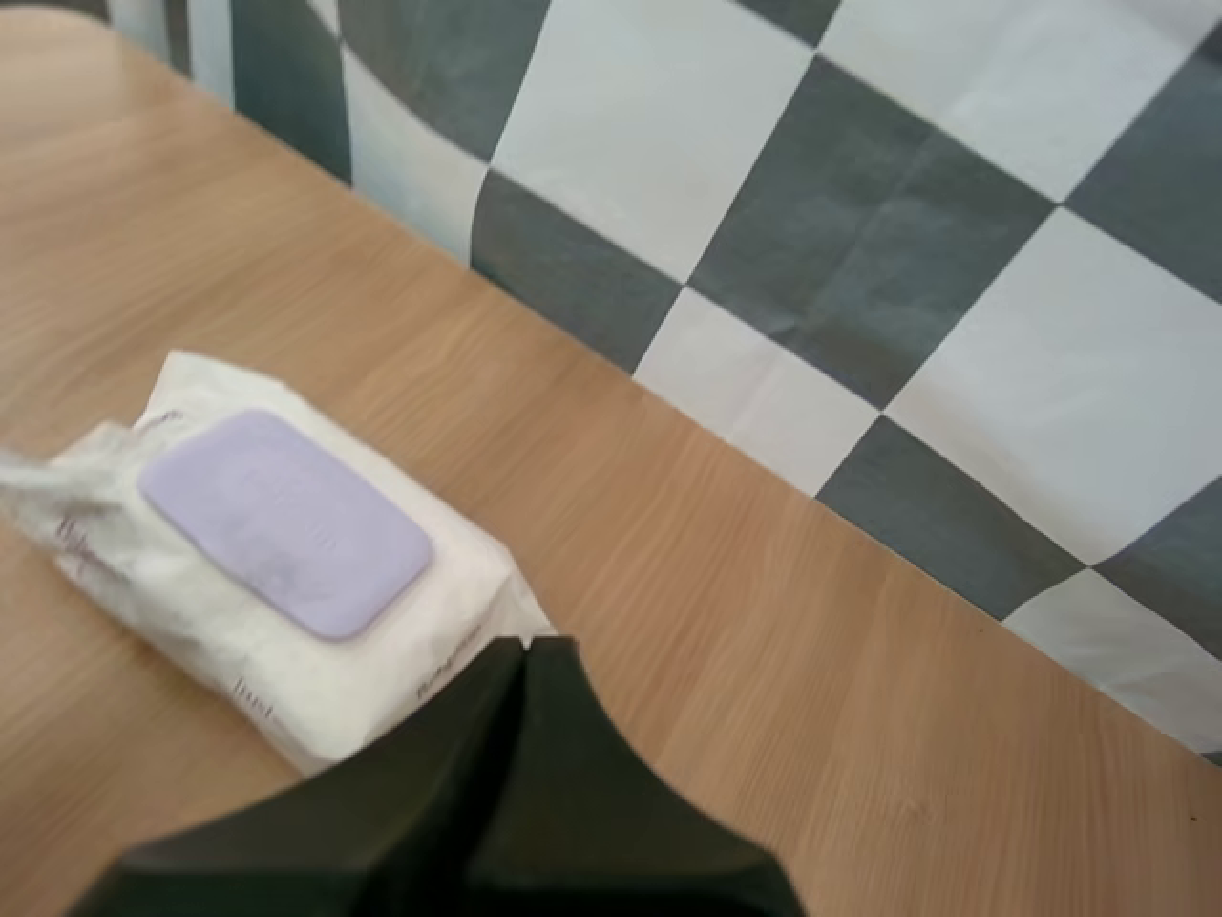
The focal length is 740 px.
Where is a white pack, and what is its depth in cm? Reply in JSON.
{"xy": [316, 696], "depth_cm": 27.3}
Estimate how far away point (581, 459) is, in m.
0.47
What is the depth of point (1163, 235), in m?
0.36
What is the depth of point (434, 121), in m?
0.51
